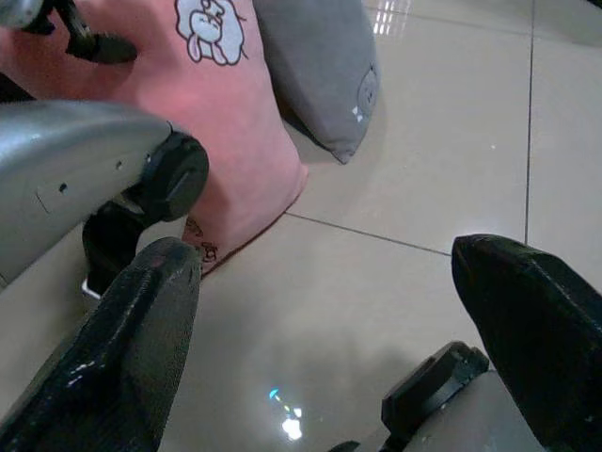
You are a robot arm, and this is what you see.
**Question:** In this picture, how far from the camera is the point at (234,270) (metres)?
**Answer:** 0.53 m.

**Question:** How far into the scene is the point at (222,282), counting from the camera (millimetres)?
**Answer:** 526 mm.

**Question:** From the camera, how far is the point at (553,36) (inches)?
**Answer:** 29 in.

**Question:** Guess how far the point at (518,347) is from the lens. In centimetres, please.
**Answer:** 8 cm.

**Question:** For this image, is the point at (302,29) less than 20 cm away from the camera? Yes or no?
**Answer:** No.

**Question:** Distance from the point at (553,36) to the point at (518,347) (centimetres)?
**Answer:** 90 cm.

